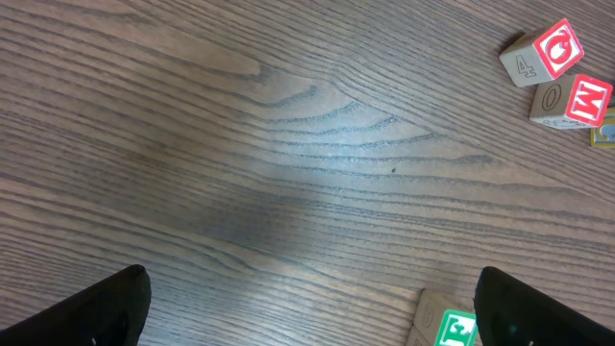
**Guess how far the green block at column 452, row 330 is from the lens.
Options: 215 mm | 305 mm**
215 mm

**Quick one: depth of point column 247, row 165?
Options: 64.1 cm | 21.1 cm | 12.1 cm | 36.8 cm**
21.1 cm

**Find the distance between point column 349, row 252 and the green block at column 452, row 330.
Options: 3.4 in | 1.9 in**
3.4 in

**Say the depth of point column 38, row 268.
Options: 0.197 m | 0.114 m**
0.197 m

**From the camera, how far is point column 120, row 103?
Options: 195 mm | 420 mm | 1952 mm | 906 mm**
195 mm

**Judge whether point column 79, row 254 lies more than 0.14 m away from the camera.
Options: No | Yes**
Yes

